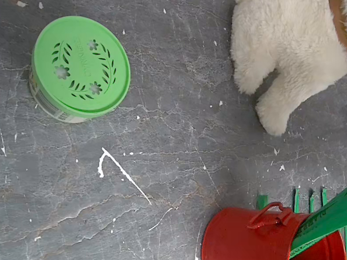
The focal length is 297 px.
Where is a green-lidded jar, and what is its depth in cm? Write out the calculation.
Position in the image: (80, 69)
Edges: (31, 65), (130, 75)
Apparent size = √((130 - 31)² + (75 - 65)²) = 100 px
Real size ≈ 6.8 cm
Distance from the camera = focal length · real size / apparent size = 297 · 6.8 / 100 = 20.2 cm
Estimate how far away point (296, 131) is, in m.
0.442
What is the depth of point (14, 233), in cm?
22.3
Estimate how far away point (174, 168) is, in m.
0.311
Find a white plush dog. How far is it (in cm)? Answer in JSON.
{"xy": [280, 34], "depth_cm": 32.0}
